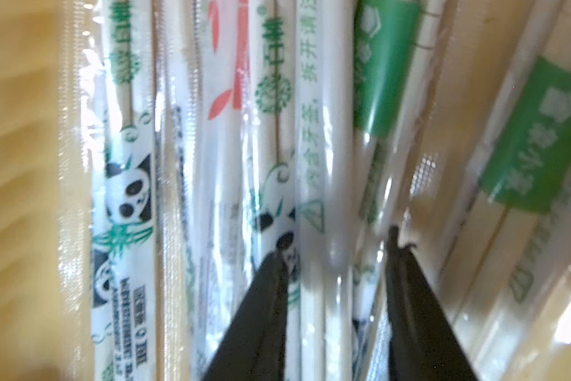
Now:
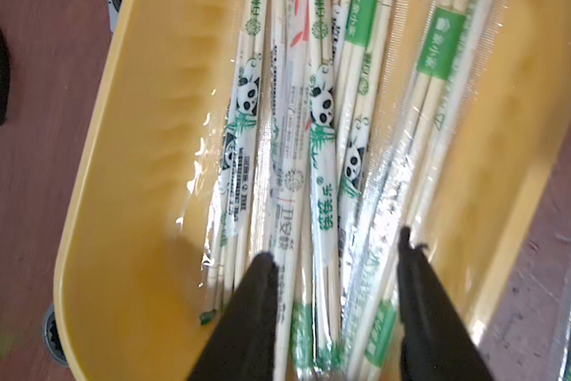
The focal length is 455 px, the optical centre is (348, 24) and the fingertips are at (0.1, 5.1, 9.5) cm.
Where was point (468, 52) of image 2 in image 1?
out of view
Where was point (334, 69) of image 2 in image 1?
[301, 172]
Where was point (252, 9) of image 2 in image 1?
[115, 31]
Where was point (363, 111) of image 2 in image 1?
[366, 252]
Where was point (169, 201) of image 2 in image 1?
[14, 329]
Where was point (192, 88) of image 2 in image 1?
[17, 163]
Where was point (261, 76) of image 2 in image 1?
[154, 153]
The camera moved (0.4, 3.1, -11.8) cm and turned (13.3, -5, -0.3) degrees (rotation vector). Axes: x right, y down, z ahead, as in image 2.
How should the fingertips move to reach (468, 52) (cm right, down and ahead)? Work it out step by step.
In image 1: out of view, so can't triangulate
Depth ≈ 18.8 cm
Right of the camera = (x - centre x) × depth / focal length = (468 - 348) × 18.8 / 455 = 5.0 cm
Down from the camera = (y - centre y) × depth / focal length = (52 - 24) × 18.8 / 455 = 1.2 cm
From the fingertips = (right, down, depth) - fingertips = (5.0, 1.2, 18.8) - (0.1, 5.1, 9.5) = (4.9, -3.9, 9.3) cm
Between the fingers? no
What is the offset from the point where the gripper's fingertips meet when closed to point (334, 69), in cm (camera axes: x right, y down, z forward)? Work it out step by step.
In image 1: (301, 172)
Lens distortion: small
Corrected for the turn = (301, 172) rotated by (-13.3, 5, 0.3) degrees = (337, 299)
Parallax in y = 299 - 69 = 230 px
Pixels from centre = 299 - 24 = 275 px
Depth = (focal length × move down - pixels from centre × move ahead) / parallax = (455 × 3.1 - 275 × (-11.8)) / 230 = (1410.5 - (-3245)) / 230 = 4655.5 / 230 = 20.2 cm
Right of the camera = (x - centre x) × depth / focal length = (334 - 348) × 20.2 / 455 = -0.6 cm
Down from the camera = (y - centre y) × depth / focal length = (69 - 24) × 20.2 / 455 = 2.0 cm
From the fingertips = (right, down, depth) - fingertips = (-0.6, 2.0, 20.2) - (0.1, 5.1, 9.5) = (-0.7, -3.1, 10.7) cm
Between the fingers? no
